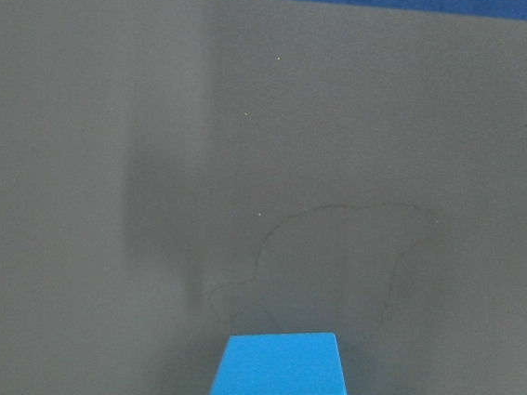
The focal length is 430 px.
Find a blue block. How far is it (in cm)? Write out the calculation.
Location: (298, 362)
Opposite edges: (220, 363), (340, 363)
Size in the image = 340 - 220 = 120 px
Actual size ≈ 4.5 cm
Depth = focal length × actual size / size in the image = 430 × 4.5 / 120 = 16.1 cm
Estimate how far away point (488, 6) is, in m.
0.189
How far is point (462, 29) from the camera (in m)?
0.190
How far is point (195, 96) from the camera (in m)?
0.200
